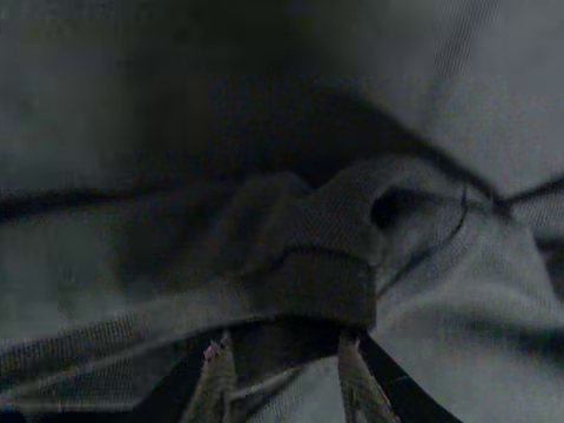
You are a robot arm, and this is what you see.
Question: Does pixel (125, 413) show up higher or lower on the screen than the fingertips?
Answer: Lower.

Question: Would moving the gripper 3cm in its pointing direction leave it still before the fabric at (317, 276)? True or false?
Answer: False.

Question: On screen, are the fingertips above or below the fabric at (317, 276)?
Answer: Below.

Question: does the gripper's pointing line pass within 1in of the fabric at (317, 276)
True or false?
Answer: True.

